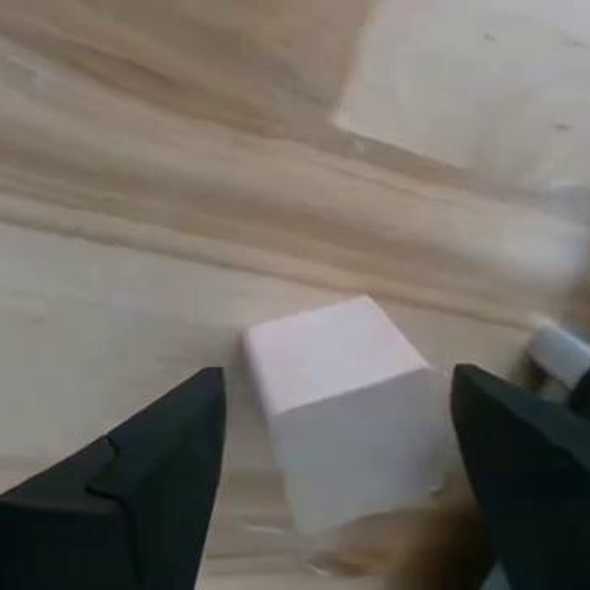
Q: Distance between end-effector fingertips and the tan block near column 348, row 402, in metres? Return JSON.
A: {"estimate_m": 0.017}
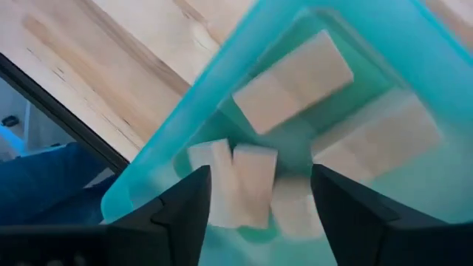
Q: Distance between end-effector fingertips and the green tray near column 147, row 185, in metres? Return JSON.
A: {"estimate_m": 0.144}
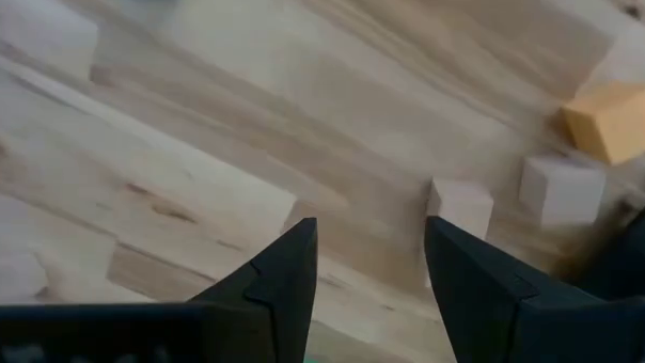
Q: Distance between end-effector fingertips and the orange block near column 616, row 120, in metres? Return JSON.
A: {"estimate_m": 0.149}
